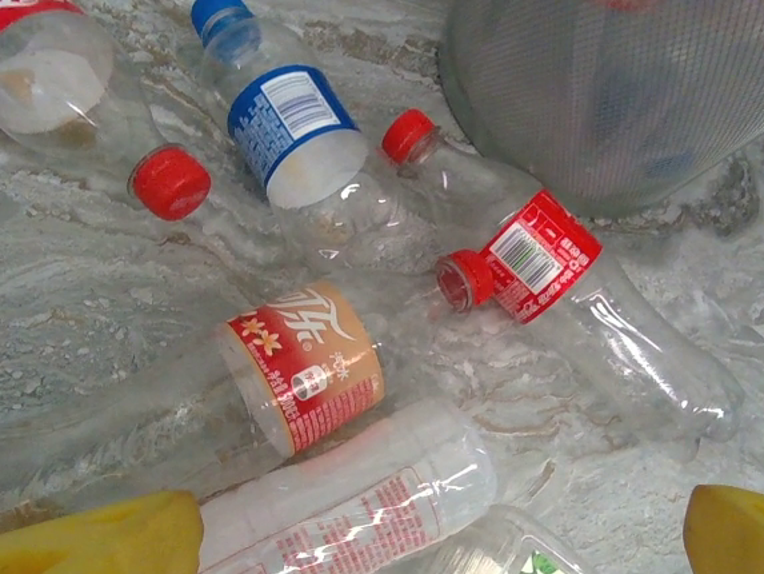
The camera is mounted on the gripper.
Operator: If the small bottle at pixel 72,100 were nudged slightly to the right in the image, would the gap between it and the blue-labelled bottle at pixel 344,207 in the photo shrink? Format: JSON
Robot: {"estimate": "yes"}
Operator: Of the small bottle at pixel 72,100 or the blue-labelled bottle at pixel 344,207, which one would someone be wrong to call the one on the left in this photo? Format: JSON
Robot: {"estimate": "the blue-labelled bottle"}
